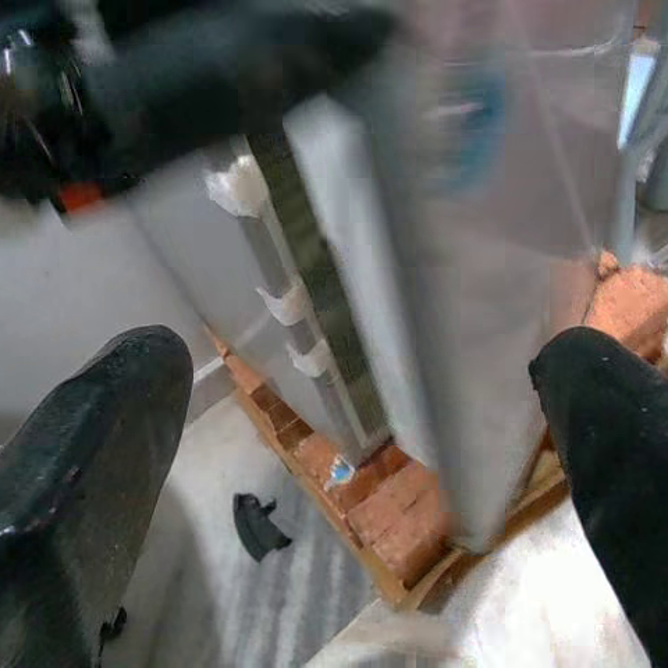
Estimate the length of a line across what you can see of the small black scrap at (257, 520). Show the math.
Actual size ≈ 10.1 cm
Opposite edges: (247, 493), (270, 552)
Size in pixels = √((270 − 247)² + (552 − 493)²) = 63 px
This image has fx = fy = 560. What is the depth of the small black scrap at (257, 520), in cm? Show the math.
Depth = focal length × actual size / size in pixels = 560 × 10.1 / 63 = 89.8 cm
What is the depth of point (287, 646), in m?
0.79
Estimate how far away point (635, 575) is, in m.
0.07
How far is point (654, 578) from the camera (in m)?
0.07
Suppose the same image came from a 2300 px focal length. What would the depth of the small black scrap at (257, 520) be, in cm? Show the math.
Depth = focal length × actual size / size in pixels = 2300 × 10.1 / 63 = 368.7 cm
